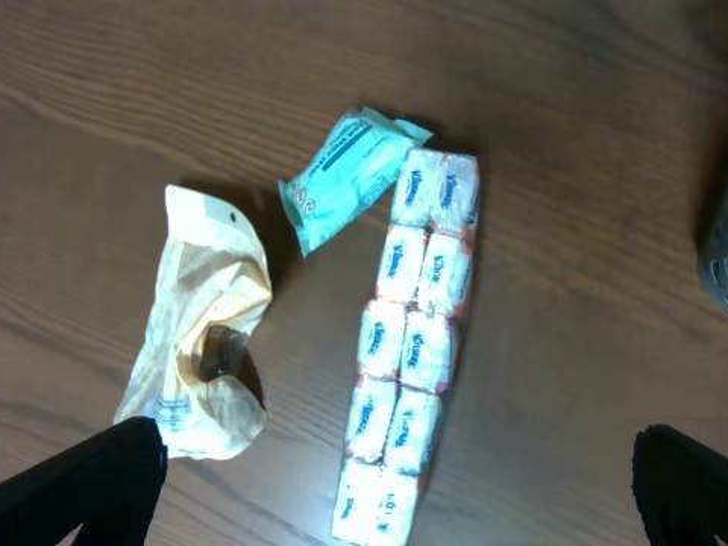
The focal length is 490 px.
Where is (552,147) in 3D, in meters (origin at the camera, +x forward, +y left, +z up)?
(0.393, -0.155, 0.103)

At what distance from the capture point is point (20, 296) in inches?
18.12

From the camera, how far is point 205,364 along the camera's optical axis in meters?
0.386

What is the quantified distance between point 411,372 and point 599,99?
27.1 cm

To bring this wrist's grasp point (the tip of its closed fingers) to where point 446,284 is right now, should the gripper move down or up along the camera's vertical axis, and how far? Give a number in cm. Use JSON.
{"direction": "up", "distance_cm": 2.6}

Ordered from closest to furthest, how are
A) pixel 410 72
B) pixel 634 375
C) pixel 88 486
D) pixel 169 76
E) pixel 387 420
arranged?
1. pixel 88 486
2. pixel 387 420
3. pixel 634 375
4. pixel 410 72
5. pixel 169 76

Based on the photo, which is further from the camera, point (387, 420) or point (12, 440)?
point (12, 440)

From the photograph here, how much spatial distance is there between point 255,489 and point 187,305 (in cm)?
16.1

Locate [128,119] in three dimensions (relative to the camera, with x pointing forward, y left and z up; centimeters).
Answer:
(46.0, 21.3, 14.0)

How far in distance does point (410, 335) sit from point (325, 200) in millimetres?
120

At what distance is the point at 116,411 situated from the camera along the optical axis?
43.4cm

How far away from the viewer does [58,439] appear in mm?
441

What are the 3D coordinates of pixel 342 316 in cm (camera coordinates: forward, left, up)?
(40.9, 1.7, -3.6)

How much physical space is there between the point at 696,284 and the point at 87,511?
41.7 centimetres

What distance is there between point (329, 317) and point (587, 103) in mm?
276

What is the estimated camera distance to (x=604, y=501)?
0.361 meters

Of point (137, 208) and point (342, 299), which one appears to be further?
point (137, 208)

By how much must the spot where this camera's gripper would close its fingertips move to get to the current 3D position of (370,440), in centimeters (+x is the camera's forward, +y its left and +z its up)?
(23.0, 0.1, -7.7)

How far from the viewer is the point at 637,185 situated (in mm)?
379

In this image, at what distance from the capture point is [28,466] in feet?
1.454

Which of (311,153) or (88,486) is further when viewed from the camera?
(311,153)

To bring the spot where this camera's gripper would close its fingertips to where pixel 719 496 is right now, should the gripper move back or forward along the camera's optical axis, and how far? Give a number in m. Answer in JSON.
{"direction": "back", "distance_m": 0.028}

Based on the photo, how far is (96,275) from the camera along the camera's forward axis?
0.450 metres

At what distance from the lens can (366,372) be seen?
340 millimetres

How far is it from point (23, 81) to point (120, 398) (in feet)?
1.025

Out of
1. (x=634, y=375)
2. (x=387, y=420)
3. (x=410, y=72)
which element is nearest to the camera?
(x=387, y=420)

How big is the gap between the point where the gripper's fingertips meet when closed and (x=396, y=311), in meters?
0.243
